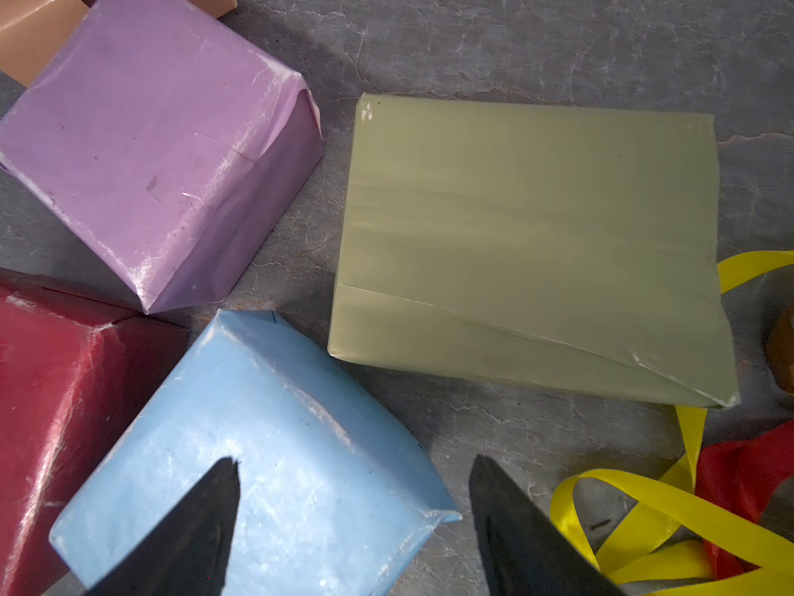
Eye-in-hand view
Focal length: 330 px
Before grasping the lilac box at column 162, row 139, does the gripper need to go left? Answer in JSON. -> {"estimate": true}
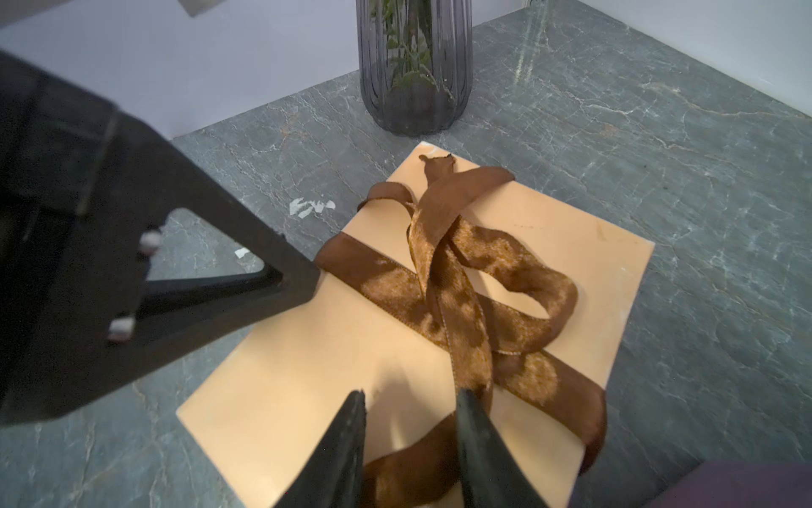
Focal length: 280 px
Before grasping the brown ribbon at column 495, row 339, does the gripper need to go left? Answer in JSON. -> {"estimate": false}
